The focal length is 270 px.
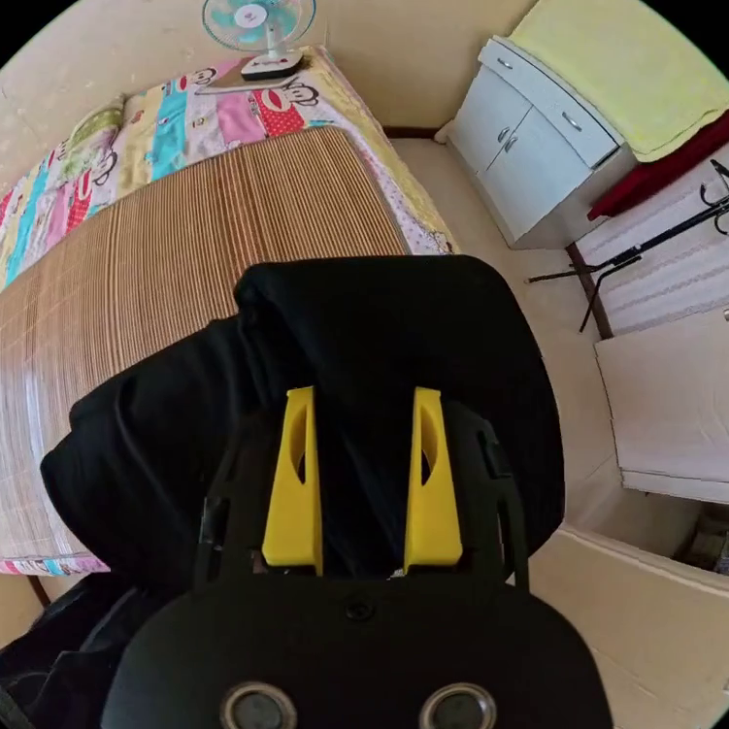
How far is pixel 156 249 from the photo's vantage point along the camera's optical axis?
0.41 m

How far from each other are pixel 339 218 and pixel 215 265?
0.743ft

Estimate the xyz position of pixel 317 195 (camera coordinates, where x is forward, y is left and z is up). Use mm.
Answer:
(456, 83, 316)

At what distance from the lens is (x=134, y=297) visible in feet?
1.28

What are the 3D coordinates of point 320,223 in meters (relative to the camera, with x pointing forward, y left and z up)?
(0.444, 0.073, 0.247)

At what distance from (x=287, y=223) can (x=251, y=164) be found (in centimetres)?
20.2

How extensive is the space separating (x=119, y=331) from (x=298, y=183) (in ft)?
1.41

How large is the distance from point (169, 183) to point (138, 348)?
38.9cm

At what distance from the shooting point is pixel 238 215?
17.16 inches

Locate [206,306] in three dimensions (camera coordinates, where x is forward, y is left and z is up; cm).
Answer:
(40.0, 25.7, 10.1)

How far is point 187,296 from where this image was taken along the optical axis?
0.40m

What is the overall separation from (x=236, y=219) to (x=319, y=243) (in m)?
0.17

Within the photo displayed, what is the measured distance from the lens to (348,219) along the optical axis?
448mm

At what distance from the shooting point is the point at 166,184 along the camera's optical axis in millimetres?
443

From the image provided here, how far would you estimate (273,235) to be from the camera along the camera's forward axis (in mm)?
432

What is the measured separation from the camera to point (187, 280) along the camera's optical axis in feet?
1.33

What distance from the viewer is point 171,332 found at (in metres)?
0.39
